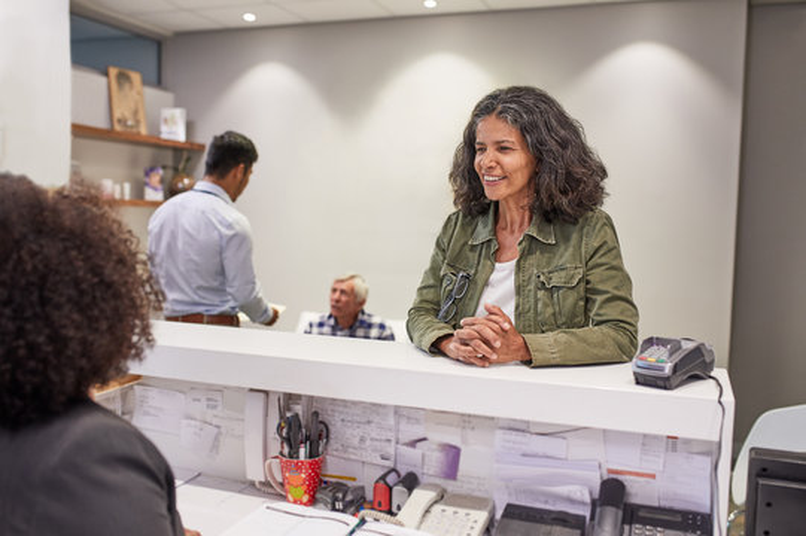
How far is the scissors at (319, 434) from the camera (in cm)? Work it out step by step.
Edges: (316, 410), (310, 458)
Real size across the line of sight ≈ 10.0 cm
Size in the image = √((316 - 310)² + (458 - 410)²) = 48 px
Focal length ≈ 710 px
Depth = focal length × real size / size in the image = 710 × 10.0 / 48 = 147.9 cm
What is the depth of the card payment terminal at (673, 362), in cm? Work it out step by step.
Edges: (633, 361), (714, 366)
Real size across the line of sight ≈ 13.7 cm
Size in the image = √((714 - 633)² + (366 - 361)²) = 81 px
Depth = focal length × real size / size in the image = 710 × 13.7 / 81 = 120.1 cm
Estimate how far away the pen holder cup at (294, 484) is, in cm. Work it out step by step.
Edges: (265, 471), (322, 471)
Real size across the line of sight ≈ 11.4 cm
Size in the image = 322 - 265 = 57 px
Depth = focal length × real size / size in the image = 710 × 11.4 / 57 = 142.0 cm
